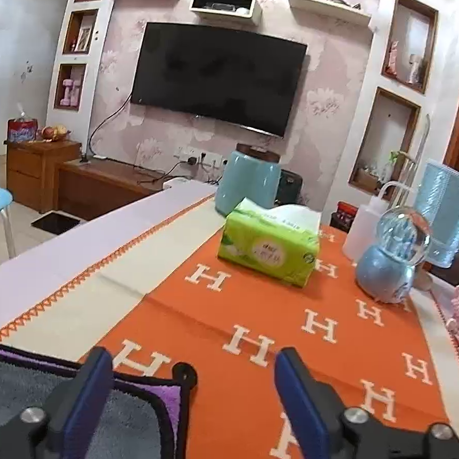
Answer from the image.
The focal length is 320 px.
1. What's the tissue box's width, in cm? Roughly is fine. Don't use digits.
thirteen centimetres
2. Between the tissue box and the blue kettle at (250, 178), which is further from where the shot was taken?
the blue kettle
3. distance the tissue box at (276, 243) and the blue kettle at (250, 178)
[cm] Roughly is fine. Don't use digits.
nineteen centimetres
